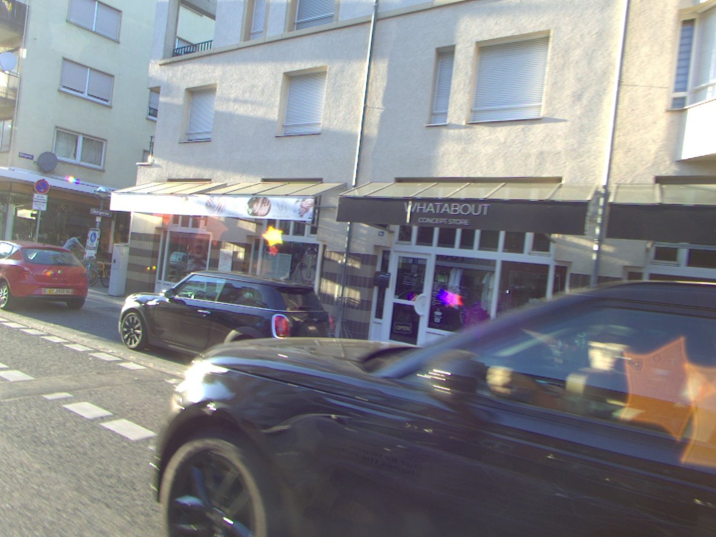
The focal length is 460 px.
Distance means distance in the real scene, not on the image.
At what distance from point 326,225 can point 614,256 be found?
612 cm

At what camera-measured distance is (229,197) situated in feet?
36.7

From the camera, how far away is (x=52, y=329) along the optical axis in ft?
26.9

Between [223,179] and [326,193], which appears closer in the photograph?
[326,193]

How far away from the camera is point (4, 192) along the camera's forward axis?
1990cm

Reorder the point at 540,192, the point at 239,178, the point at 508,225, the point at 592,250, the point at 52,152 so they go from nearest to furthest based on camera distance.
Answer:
the point at 508,225 < the point at 592,250 < the point at 540,192 < the point at 239,178 < the point at 52,152

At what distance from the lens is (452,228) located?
8.33 m

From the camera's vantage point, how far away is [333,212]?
36.7 feet

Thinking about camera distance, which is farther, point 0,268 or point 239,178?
point 239,178

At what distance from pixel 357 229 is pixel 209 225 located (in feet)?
16.4

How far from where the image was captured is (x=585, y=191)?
8.54 m

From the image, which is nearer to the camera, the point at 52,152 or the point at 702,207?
the point at 702,207

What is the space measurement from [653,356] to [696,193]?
296 inches

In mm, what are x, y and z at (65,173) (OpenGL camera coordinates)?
(-13647, 4272, -21105)

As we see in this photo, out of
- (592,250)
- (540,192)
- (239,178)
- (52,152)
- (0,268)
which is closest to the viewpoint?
(592,250)

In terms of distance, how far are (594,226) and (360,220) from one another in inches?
168

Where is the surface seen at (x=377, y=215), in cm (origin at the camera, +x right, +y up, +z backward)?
(38, 101, -910)

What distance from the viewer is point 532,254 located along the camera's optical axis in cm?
918

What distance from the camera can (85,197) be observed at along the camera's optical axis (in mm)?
21749

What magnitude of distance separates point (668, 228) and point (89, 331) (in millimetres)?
9785

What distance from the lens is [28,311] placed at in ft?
32.0

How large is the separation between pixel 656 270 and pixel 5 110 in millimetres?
25382

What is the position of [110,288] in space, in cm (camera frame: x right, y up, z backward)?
(-918, -71, -1676)
